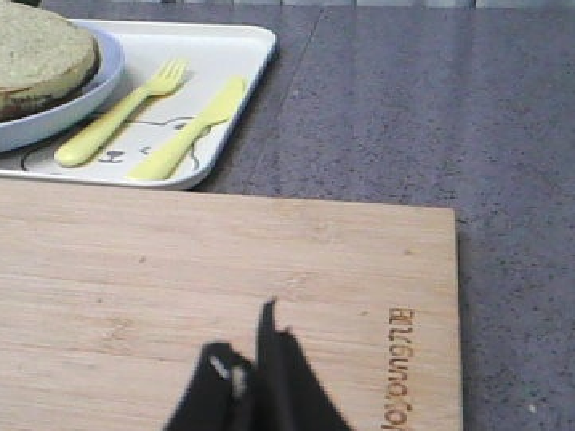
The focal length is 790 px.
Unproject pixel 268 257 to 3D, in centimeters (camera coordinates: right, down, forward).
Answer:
(-0.9, 2.0, 38.1)

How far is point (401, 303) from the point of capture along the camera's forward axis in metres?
0.352

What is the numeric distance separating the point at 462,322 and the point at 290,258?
8.3cm

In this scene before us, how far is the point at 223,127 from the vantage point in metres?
0.519

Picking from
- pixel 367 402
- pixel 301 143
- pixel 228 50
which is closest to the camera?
pixel 367 402

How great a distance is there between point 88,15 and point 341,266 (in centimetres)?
48.3

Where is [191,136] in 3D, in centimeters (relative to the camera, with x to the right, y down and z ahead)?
(-6.3, -5.1, 51.1)

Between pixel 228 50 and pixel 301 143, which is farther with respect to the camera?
pixel 228 50

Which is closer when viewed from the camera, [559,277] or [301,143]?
[559,277]

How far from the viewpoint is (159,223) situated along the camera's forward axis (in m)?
0.409

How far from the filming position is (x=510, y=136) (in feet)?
1.698

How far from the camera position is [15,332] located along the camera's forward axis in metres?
0.339

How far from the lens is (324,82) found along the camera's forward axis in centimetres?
59.9

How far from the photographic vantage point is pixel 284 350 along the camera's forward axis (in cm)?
10.8

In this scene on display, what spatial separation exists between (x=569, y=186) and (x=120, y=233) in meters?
0.255

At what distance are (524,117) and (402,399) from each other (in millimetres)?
294

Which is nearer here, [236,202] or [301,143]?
[236,202]

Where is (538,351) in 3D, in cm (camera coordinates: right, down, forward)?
(10.7, 5.8, 35.0)

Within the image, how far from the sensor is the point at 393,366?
0.320 m

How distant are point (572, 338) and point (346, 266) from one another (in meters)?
0.102

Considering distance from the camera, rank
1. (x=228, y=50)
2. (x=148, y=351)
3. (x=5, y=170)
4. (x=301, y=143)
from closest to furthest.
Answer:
1. (x=148, y=351)
2. (x=5, y=170)
3. (x=301, y=143)
4. (x=228, y=50)

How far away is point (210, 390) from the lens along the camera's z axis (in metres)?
0.097

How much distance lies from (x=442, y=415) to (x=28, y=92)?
31.6cm
